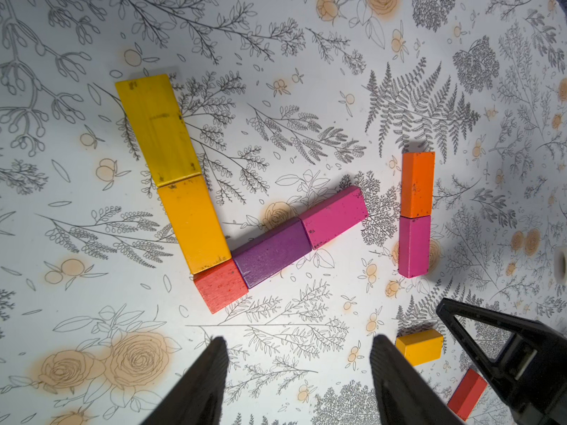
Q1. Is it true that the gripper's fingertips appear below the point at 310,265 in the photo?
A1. Yep.

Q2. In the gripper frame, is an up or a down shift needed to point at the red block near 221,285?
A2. In the gripper's frame, pointing straight at the red block near 221,285 requires the gripper to move down.

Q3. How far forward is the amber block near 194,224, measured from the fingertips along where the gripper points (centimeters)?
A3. About 7.9 cm along the axis.

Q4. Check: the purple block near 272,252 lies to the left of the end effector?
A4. Yep

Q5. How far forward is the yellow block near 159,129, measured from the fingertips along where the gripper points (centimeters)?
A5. 9.1 cm from the fingertips.

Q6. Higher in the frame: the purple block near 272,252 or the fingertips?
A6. In the frame, the purple block near 272,252 appears higher than the fingertips.

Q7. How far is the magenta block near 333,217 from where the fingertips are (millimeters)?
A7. It measures 123 mm.

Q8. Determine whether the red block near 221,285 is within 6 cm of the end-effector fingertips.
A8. Nope

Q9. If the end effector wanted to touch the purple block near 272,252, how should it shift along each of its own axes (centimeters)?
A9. You'd move 1.9 cm left, 2.4 cm down and 9.2 cm forward.

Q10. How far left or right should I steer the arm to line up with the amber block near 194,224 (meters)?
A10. For the amber block near 194,224: 0.069 m left.

